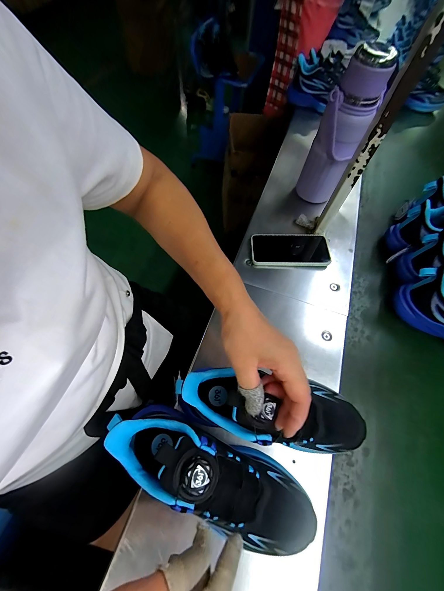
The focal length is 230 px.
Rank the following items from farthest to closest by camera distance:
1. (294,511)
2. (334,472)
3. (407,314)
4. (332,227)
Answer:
(332,227), (407,314), (334,472), (294,511)

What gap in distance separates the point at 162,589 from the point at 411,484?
363 millimetres

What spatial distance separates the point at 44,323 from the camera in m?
0.161

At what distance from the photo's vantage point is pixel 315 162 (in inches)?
19.89

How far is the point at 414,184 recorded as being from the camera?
959mm

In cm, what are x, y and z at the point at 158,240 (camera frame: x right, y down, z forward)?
(-8.3, -7.2, 29.9)

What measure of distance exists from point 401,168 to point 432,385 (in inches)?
34.34

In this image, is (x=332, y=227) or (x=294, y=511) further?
(x=332, y=227)

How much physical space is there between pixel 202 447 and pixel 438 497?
353 millimetres

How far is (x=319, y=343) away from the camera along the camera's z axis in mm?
408

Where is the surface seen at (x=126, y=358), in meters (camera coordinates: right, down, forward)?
(-0.130, 0.087, 0.315)

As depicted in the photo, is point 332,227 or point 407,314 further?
point 332,227

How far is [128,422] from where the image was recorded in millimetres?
240

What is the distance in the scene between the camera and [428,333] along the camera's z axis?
0.437 metres

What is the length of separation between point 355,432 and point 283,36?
4.886ft

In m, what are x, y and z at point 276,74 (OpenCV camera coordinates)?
(0.252, -1.026, 1.068)

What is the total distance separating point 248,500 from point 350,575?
0.635 ft

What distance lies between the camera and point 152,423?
25.7cm

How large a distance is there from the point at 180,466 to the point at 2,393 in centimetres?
16.0

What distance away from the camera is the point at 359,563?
0.289 metres

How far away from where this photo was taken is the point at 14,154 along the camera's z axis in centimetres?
12.8

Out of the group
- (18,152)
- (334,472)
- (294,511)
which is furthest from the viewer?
(334,472)

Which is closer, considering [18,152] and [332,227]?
[18,152]
